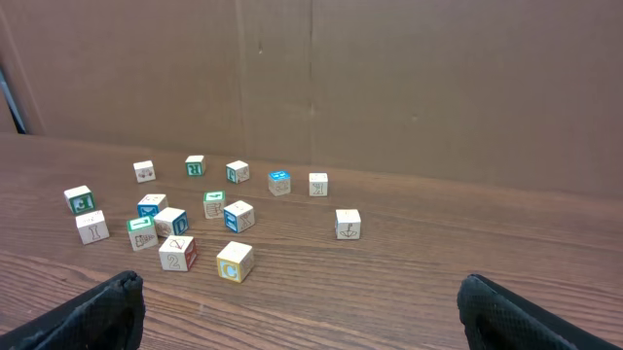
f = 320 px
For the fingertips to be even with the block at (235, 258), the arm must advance 200 mm.
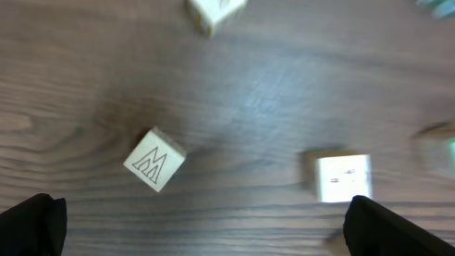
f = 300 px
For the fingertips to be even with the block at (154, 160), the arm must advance 91 mm.
